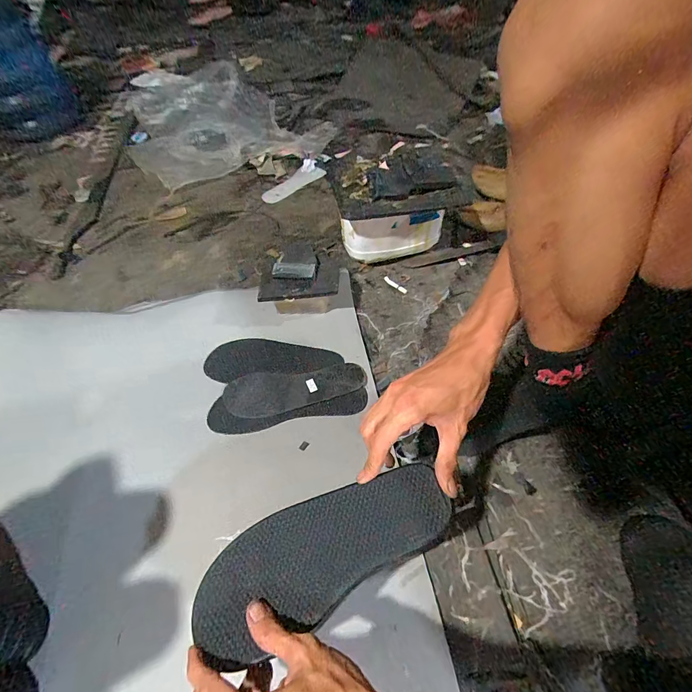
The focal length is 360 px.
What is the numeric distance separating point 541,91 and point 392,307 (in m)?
0.518

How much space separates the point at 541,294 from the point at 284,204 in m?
0.719

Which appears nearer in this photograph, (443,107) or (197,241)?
(197,241)

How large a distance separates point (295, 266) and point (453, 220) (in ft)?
1.186

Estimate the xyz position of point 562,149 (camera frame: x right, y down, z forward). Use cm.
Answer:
(11.6, -10.5, 19.5)

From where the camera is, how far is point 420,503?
0.359 m

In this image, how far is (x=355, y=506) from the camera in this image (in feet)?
1.197

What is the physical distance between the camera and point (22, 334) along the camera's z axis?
0.617 metres

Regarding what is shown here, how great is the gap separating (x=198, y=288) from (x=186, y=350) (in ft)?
0.549

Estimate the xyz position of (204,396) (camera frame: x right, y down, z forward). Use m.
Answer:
(-0.235, 0.084, 0.604)

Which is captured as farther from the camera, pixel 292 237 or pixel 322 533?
pixel 292 237

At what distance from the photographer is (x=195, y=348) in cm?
65.4

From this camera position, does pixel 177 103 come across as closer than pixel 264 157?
No

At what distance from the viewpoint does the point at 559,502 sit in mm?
480

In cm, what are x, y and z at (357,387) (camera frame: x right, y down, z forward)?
(1.8, 6.7, 58.5)

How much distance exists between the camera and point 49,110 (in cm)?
92.3

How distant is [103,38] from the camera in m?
1.113

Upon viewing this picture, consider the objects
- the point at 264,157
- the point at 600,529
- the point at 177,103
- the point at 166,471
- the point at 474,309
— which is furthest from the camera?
the point at 177,103

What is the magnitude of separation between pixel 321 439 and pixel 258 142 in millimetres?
843

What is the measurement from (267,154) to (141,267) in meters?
0.447

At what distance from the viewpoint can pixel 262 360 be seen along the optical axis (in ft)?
2.042

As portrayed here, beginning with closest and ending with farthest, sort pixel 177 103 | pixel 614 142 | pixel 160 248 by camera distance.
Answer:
1. pixel 614 142
2. pixel 160 248
3. pixel 177 103

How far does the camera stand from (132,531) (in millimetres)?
486
